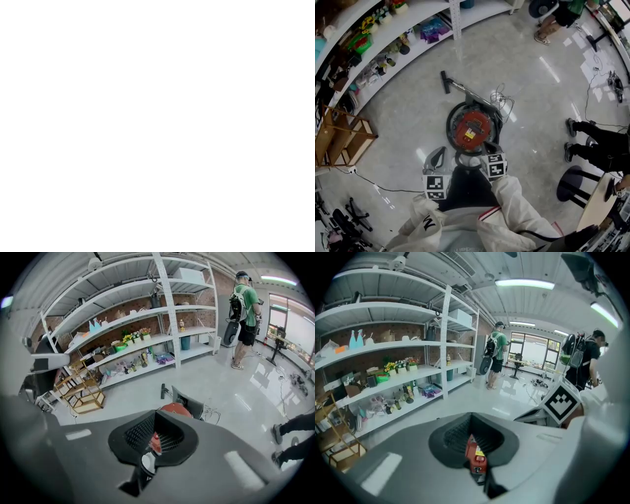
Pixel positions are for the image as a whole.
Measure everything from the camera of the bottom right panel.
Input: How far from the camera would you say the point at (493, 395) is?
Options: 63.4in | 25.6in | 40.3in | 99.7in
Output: 63.4in
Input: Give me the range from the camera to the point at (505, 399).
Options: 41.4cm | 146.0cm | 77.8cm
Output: 146.0cm
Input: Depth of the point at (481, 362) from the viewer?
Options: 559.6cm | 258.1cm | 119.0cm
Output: 258.1cm
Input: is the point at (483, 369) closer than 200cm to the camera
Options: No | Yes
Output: Yes
